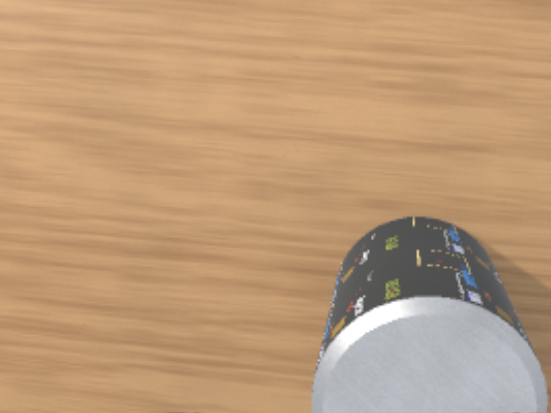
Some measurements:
For the spot at [95, 207] and the can located at [424, 366], whose distance to the camera is larger?
the spot at [95, 207]

Give me the range from the camera to the spot at [7, 9]. Measure in m.
approx. 0.312 meters

How far away from the viewer does the spot at [17, 312] sit, in m?
approx. 0.346 meters

I need to know: is the spot at [106, 104] over 0.7 meters from the camera?
no

Estimate the distance between the camera and the spot at [13, 269]. Measure in m.
approx. 0.341 meters

